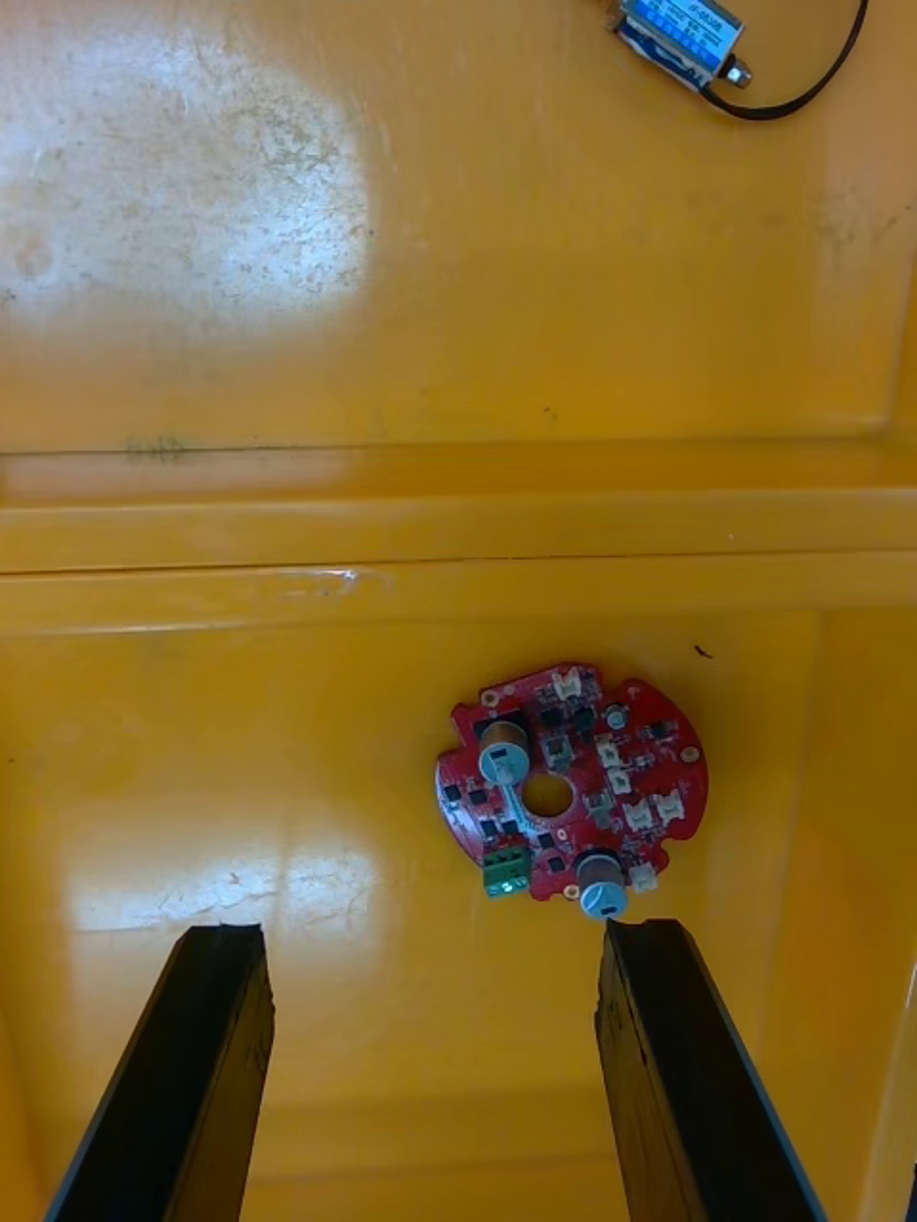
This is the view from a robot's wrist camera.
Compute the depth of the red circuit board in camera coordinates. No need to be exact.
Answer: about 252 mm
